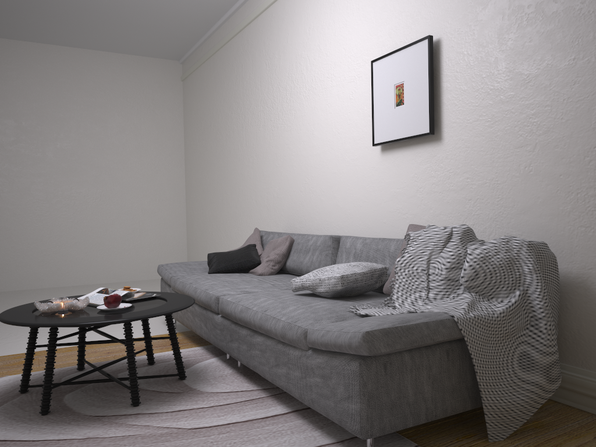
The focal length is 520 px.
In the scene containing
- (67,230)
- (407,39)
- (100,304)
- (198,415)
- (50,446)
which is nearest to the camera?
(50,446)

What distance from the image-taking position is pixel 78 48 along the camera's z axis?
6970 millimetres

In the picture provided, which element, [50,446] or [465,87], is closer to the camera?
[50,446]

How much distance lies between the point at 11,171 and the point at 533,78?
21.2 ft

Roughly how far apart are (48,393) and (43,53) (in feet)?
19.2

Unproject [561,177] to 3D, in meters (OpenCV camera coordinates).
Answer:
(1.11, -0.21, 2.36)

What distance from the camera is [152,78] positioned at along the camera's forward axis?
7.47 metres

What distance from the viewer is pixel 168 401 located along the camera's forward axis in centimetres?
248

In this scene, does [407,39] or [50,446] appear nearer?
[50,446]

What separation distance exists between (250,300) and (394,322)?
1.14 metres

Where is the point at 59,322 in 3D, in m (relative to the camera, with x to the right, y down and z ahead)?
(-1.15, 0.43, 2.29)

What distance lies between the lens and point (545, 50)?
241 centimetres

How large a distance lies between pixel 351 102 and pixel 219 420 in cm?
246

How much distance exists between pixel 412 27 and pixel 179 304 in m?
2.17

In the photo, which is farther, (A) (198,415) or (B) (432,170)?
(B) (432,170)

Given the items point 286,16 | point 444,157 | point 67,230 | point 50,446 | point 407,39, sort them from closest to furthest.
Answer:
point 50,446 < point 444,157 < point 407,39 < point 286,16 < point 67,230

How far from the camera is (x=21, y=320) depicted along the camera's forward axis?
234 cm

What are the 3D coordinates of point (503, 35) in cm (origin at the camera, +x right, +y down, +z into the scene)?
(94, -96, 262)

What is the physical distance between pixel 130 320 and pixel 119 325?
221cm

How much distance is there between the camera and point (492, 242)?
7.52 ft

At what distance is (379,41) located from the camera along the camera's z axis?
3.51m

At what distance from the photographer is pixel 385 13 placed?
3.44 metres

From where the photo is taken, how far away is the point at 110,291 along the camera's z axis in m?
2.92
